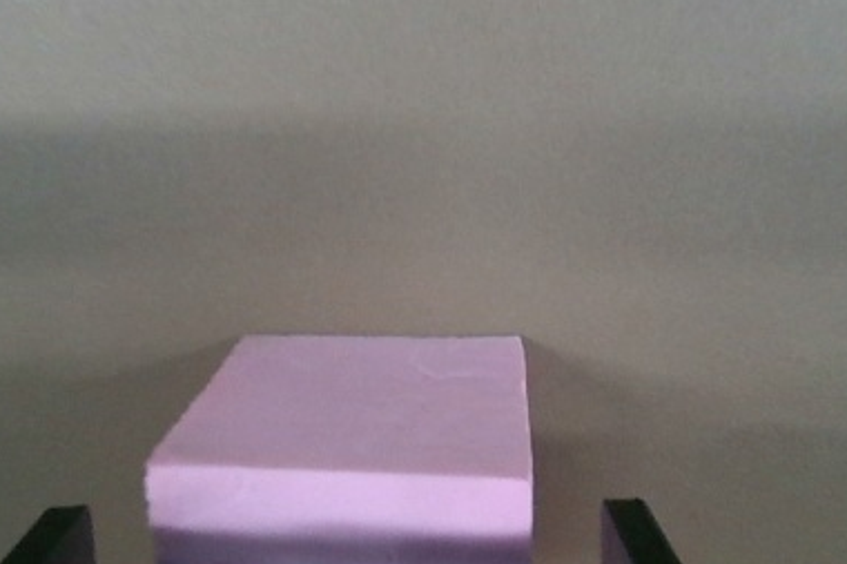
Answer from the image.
The gripper's vertical error to the purple block @ (342, 487), expressed in its own frame, is 0.020 m up.
In this image, the depth of the purple block @ (342, 487) is roughly 0.129 m.
